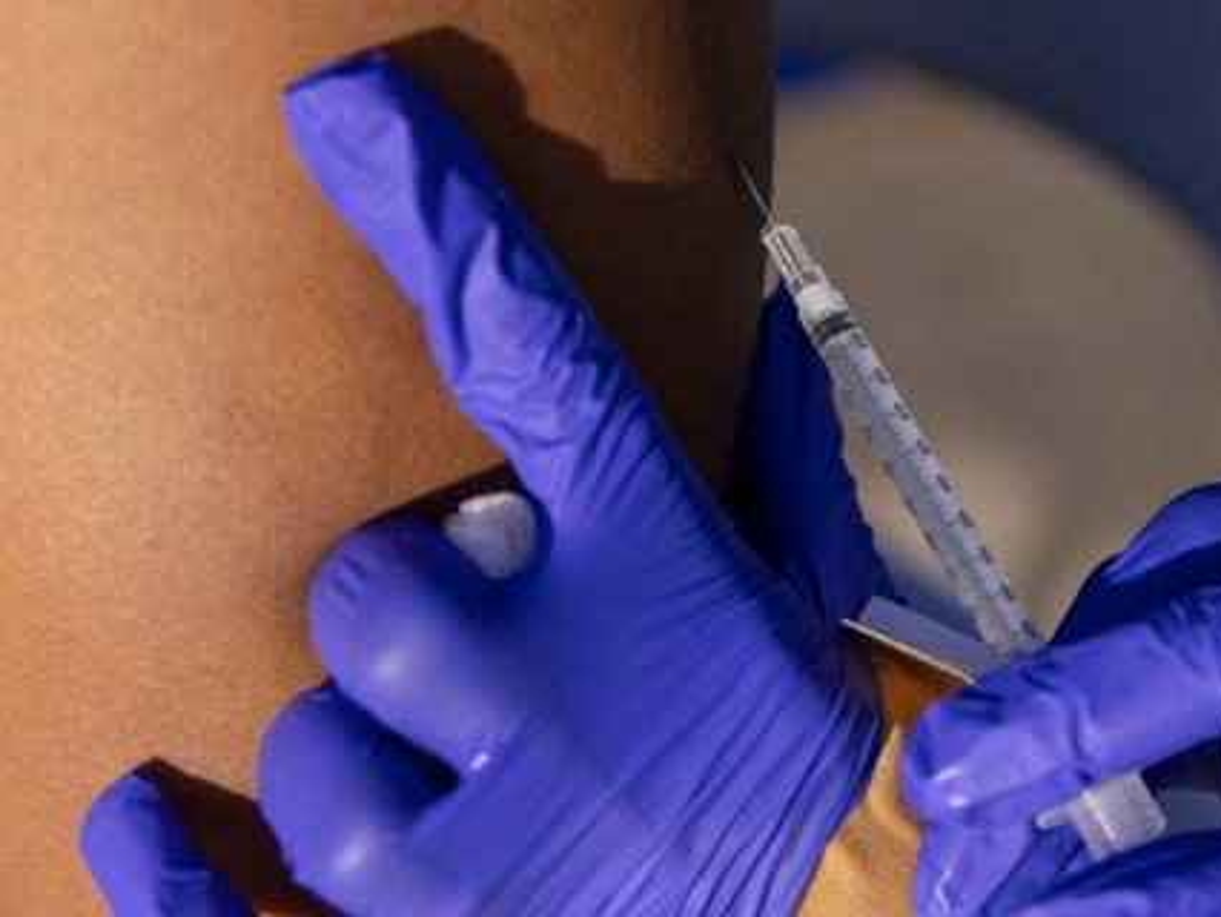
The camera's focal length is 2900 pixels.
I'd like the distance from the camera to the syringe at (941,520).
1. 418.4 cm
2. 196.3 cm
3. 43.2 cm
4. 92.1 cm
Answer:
3
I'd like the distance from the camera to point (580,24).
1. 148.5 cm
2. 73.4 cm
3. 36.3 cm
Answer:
3
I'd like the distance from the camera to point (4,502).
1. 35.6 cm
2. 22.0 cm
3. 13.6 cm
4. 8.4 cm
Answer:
1
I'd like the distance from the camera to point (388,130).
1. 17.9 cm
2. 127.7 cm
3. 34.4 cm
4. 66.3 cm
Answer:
3
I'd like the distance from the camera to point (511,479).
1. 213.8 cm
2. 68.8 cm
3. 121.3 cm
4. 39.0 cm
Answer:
4
